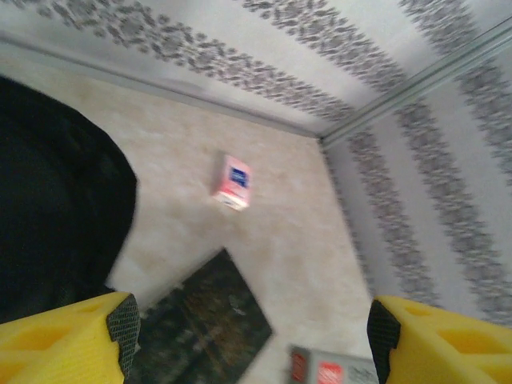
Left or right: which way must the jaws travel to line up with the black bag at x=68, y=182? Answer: Left
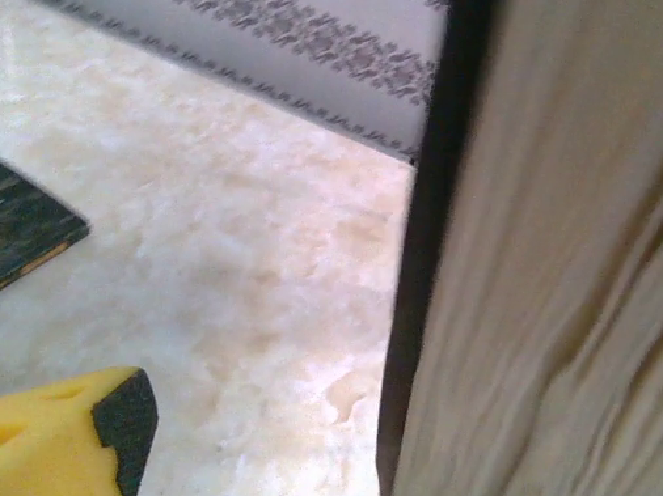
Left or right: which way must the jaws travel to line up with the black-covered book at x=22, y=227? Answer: Left
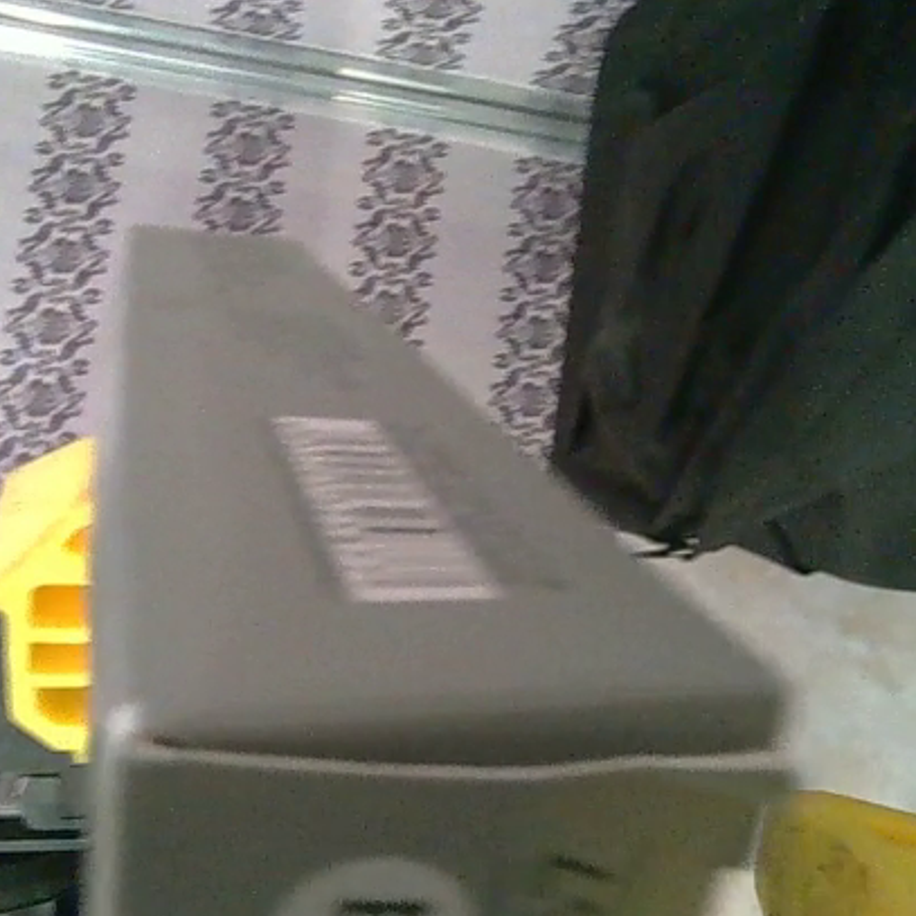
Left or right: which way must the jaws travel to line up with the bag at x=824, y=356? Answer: Right
